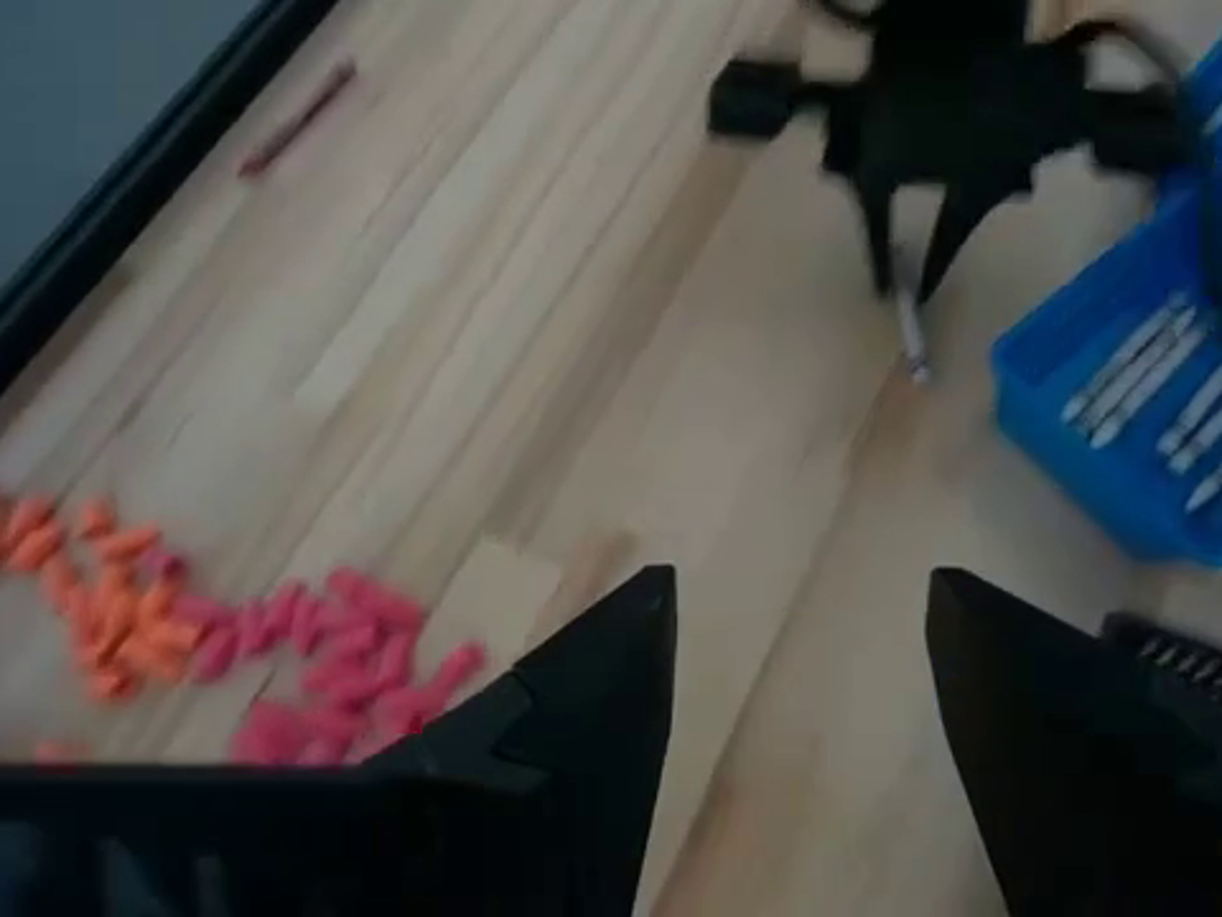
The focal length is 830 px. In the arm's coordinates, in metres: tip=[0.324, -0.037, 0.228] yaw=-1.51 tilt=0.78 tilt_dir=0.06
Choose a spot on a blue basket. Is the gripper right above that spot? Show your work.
Blue basket: at (1060, 345)
Spot straight below the gripper: (761, 768)
Error right in the image ≈ 0.132 m
Error up in the image ≈ 0.170 m
Image right, in the arm's axes = (cos(yaw), sin(yaw)) = (cos(-1.51), sin(-1.51)) = (0.061, -0.998)
Image up, in the arm's axes = (-sin(yaw), cos(yaw)) = (0.998, 0.061)
Move = error right · image right + error up · image up = 0.132 · (0.061, -0.998) + 0.170 · (0.998, 0.061) = (0.178, -0.121) m
Goal = tip + move = (0.324, -0.037) + (0.178, -0.121) = (0.502, -0.158) m
Length of the move = √(0.178² + (-0.121)²) = 0.215 m
Lined up (within 0.02 m)? 0.215 ≥ 0.02, so no
